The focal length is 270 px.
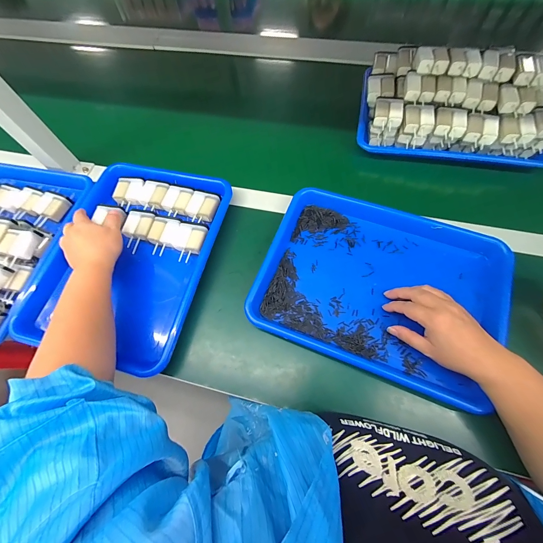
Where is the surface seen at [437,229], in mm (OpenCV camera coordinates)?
(251, -63, 411)

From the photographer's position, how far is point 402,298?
1.210ft

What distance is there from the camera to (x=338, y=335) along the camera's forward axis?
1.255ft

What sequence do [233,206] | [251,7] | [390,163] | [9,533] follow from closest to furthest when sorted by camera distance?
[9,533] < [233,206] < [390,163] < [251,7]

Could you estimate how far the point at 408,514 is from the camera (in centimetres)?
23.0

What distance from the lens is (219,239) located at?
461mm

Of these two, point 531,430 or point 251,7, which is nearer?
point 531,430

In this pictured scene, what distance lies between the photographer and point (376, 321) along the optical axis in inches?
15.20

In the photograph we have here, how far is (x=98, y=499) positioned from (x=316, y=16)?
182.0cm

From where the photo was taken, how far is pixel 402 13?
892 mm

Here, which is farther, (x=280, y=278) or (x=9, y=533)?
(x=280, y=278)

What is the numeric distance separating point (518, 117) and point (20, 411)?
2.372 feet

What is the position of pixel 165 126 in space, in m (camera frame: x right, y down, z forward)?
(-0.267, -0.366, 0.687)

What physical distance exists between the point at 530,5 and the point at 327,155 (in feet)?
2.84

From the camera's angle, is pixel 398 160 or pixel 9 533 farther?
pixel 398 160

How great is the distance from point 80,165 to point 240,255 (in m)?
0.39

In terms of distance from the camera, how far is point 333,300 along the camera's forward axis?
0.40 m

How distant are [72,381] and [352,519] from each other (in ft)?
0.90

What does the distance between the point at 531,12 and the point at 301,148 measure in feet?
2.92

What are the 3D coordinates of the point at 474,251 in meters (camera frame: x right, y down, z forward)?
(0.304, -0.030, 0.407)

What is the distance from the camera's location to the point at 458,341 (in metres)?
0.30

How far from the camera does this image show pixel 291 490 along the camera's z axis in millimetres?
202

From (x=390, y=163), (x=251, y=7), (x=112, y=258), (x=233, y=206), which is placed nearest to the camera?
(x=112, y=258)
